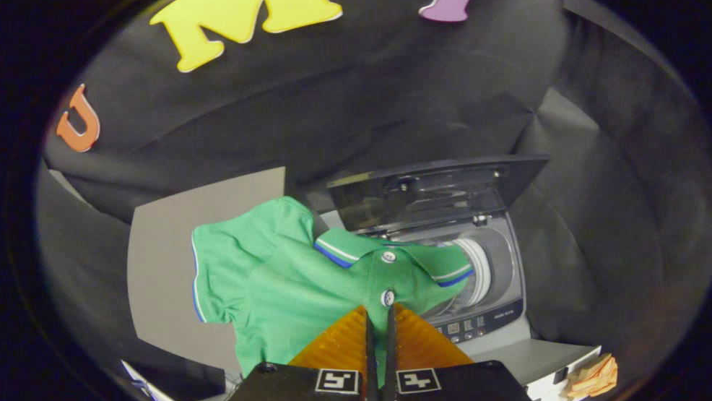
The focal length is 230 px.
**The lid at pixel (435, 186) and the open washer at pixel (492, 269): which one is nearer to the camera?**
Closer: the lid

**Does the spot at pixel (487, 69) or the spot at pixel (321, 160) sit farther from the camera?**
The spot at pixel (321, 160) sits farther back.

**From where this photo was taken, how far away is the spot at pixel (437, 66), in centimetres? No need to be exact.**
Its depth is about 49 centimetres.

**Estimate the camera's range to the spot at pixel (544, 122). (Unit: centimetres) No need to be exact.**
The depth is 54 centimetres.

